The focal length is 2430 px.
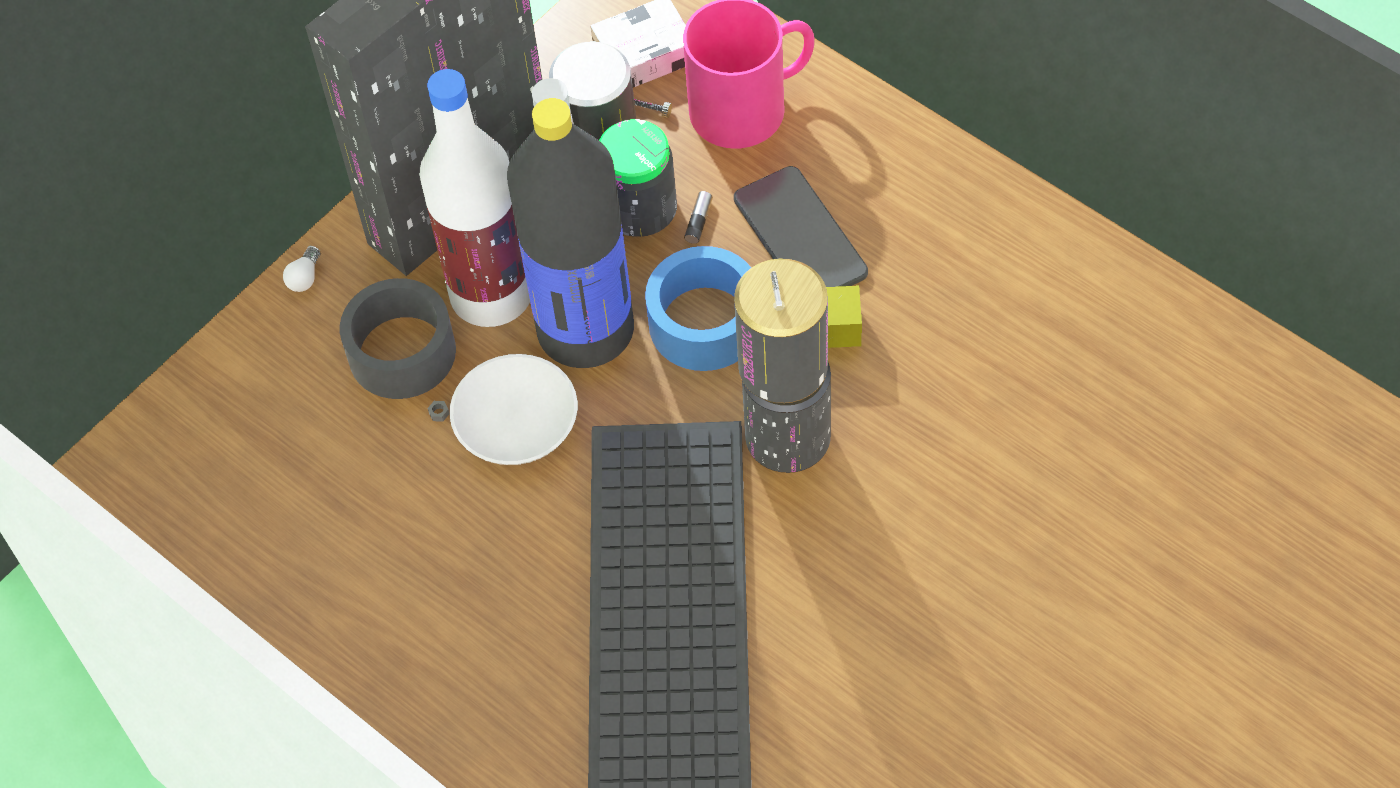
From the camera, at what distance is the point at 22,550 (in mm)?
2134

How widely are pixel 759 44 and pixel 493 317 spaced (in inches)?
14.39

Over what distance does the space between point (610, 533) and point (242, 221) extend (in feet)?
2.87

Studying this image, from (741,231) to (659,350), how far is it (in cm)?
14.8

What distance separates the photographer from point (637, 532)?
6.728 ft

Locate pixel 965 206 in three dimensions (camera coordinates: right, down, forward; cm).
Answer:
(24.3, -17.2, 222.9)

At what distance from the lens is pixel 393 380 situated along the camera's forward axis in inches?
83.57

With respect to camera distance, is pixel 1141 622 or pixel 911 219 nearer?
pixel 1141 622

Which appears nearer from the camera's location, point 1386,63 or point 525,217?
point 525,217

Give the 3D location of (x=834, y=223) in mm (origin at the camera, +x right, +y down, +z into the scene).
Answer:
(122, -155, 2216)

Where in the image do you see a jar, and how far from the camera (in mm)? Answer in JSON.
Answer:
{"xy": [642, 176], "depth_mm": 2148}

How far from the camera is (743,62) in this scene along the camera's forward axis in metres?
2.30

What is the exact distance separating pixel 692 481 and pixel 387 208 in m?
0.36

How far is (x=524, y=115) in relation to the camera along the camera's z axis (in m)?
2.20

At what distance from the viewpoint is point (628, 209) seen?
7.170ft

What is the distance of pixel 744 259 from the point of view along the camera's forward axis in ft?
7.25

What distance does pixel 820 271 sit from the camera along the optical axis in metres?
2.19

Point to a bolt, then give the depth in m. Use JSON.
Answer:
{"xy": [663, 109], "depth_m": 2.287}
